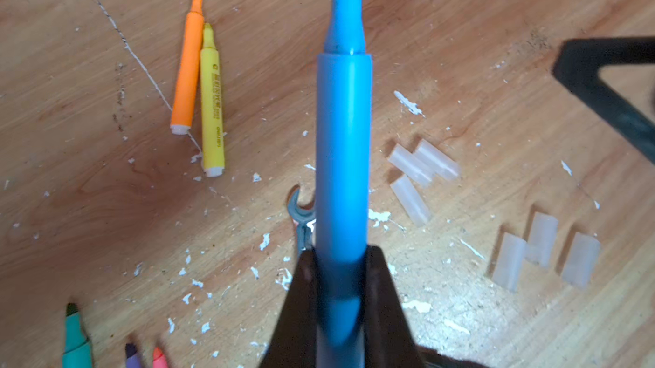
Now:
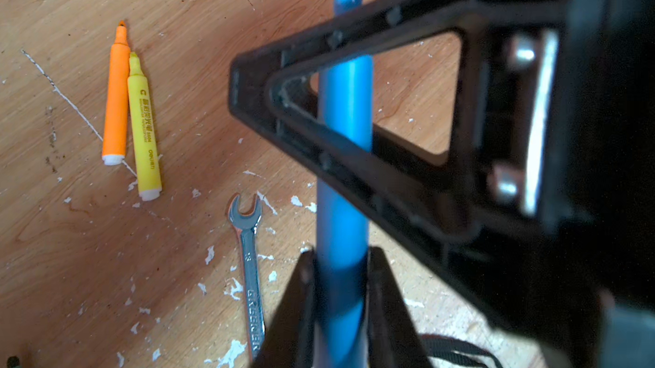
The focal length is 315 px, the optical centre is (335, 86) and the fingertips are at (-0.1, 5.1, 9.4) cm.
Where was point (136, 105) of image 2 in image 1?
[208, 80]
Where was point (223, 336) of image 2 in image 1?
[270, 323]
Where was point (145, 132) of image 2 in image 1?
[214, 108]
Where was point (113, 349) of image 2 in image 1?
[165, 314]
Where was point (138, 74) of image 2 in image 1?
[211, 47]
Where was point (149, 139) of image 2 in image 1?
[218, 115]
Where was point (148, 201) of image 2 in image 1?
[210, 177]
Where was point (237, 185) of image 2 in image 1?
[298, 178]
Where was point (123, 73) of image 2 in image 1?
[196, 43]
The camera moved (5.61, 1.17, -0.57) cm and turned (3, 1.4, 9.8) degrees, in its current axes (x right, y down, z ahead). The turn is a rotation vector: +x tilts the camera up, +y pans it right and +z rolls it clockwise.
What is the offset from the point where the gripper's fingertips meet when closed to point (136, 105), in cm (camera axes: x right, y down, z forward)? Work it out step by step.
Match in image 1: (208, 80)
Lens distortion: small
With the camera's turn undone = (208, 80) rotated by (-3, -1.4, -9.8) degrees = (201, 119)
Shift in x = 201 − 136 = 65 px
Pixels from centre = 201 − 335 = -134 px
Depth = (focal length × move right − pixels from centre × move ahead) / shift = (315 × 5.61 − (-134) × (-0.57)) / 65 = (1767.15 − 76.38) / 65 = 1690.77 / 65 = 26.0 cm
Right of the camera = (x − centre x) × depth / focal length = (136 − 335) × 26.0 / 315 = -16.4 cm
Down from the camera = (y − centre y) × depth / focal length = (105 − 86) × 26.0 / 315 = 1.6 cm
Offset = (right, down, depth) − fingertips = (-16.4, 1.6, 26.0) − (-0.1, 5.1, 9.4) = (-16.3, -3.5, 16.6) cm
Between the fingers? no
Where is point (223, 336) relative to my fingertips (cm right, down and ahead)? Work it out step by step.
Match in image 1: (270, 323)
Lens distortion: small
With the camera's turn undone = (270, 323) rotated by (-3, -1.4, -9.8) degrees = (304, 360)
Shift in x = 304 − 223 = 81 px
Pixels from centre = 304 − 335 = -31 px
Depth = (focal length × move right − pixels from centre × move ahead) / shift = (315 × 5.61 − (-31) × (-0.57)) / 81 = (1767.15 − 17.67) / 81 = 1749.48 / 81 = 21.6 cm
Right of the camera ≈ -7.8 cm
Down from the camera ≈ 16.1 cm
Offset = (right, down, depth) − fingertips = (-7.8, 16.1, 21.6) − (-0.1, 5.1, 9.4) = (-7.7, 11.0, 12.2) cm
Between the fingers? no
